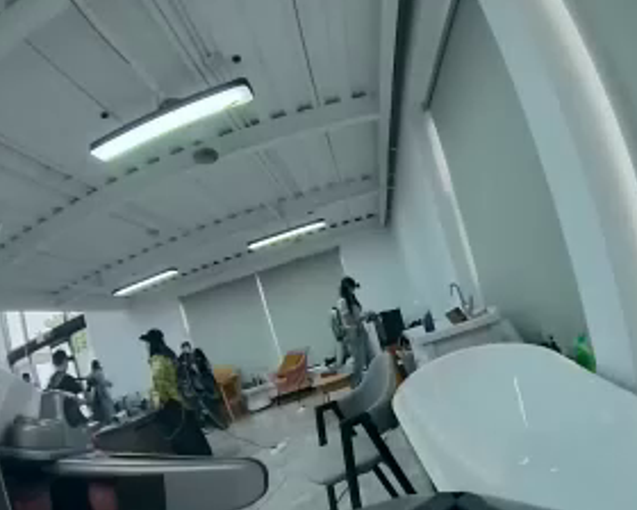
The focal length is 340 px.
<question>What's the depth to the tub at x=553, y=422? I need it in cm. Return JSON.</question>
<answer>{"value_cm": 98}</answer>
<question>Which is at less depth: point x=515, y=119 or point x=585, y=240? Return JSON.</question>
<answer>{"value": "point x=585, y=240"}</answer>
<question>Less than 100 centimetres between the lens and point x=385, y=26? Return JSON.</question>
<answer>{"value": false}</answer>
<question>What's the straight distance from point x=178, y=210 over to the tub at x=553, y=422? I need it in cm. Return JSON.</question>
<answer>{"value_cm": 415}</answer>
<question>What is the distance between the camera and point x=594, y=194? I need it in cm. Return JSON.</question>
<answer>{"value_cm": 75}</answer>
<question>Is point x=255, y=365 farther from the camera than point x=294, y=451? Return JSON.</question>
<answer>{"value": true}</answer>
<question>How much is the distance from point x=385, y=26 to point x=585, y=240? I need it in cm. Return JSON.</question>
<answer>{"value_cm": 183}</answer>
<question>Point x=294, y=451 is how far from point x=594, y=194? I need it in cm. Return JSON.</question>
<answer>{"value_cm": 308}</answer>
